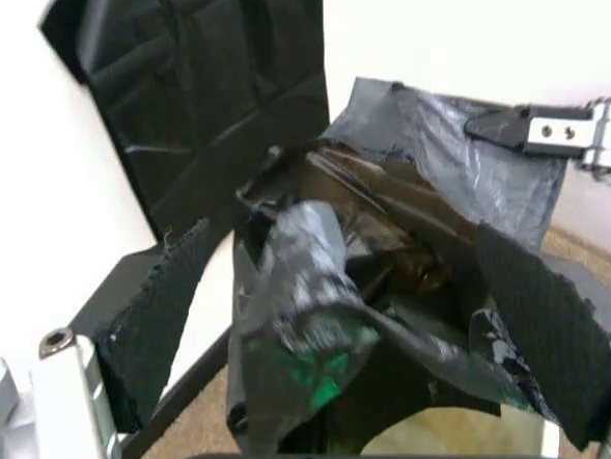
What depth would a depth sensor at the camera report for the spot at pixel [158, 76]? (in meters)
0.365 meters
i need the depth for the spot at pixel [336, 90]
(in meters)
0.623 meters
What is the depth value of the spot at pixel [28, 87]? (in meters)
0.315 meters
Tell me the distance between the camera and the spot at pixel [452, 27]. (in meters)
0.684 meters
Let me know the depth of the spot at pixel [45, 190]. (in meters)
0.349 meters
Distance from camera: which is greater, the spot at pixel [494, 12] or the spot at pixel [247, 80]?
the spot at pixel [494, 12]
